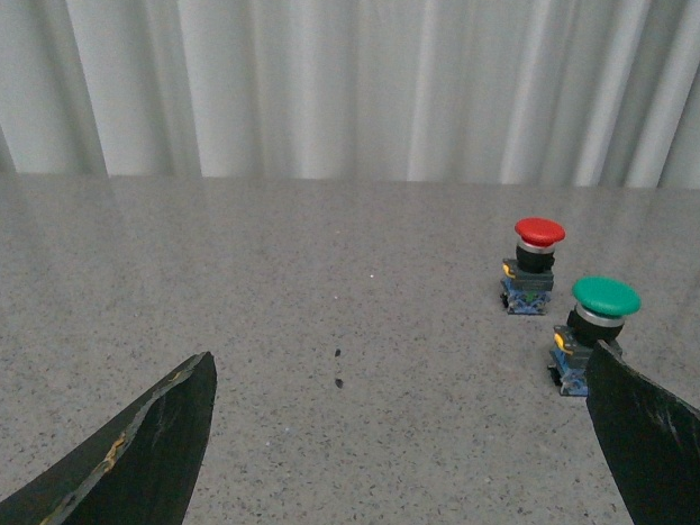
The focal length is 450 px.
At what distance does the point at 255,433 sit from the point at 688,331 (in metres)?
0.348

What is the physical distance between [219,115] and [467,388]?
0.532 metres

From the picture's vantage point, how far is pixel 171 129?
68.9 cm

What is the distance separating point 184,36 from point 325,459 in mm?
569

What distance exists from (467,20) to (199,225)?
17.31 inches

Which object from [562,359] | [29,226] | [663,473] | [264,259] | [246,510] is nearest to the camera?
[663,473]

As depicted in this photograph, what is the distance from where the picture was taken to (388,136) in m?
0.667

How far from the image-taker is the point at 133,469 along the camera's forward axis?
0.067m

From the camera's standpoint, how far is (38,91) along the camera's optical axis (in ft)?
2.124

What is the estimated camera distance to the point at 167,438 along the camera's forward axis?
77mm

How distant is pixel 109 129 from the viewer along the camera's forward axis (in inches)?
25.95

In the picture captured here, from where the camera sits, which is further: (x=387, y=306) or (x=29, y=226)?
(x=29, y=226)

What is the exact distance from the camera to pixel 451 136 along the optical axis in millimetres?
666

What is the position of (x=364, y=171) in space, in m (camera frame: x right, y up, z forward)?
(0.023, 0.141, 0.698)

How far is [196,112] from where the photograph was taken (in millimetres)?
643

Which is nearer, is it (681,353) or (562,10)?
(681,353)

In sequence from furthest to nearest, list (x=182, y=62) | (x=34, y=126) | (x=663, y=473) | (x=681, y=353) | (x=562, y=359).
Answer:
(x=34, y=126) > (x=182, y=62) > (x=681, y=353) > (x=562, y=359) > (x=663, y=473)

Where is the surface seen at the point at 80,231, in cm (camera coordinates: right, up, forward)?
(-31.7, 3.7, 52.7)

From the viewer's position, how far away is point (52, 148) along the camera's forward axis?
0.687m

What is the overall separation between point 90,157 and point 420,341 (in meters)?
0.634

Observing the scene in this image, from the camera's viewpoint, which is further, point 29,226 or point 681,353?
point 29,226

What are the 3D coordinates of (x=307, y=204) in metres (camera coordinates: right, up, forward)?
(-0.057, 0.078, 0.602)

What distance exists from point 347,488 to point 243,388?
10.2 centimetres
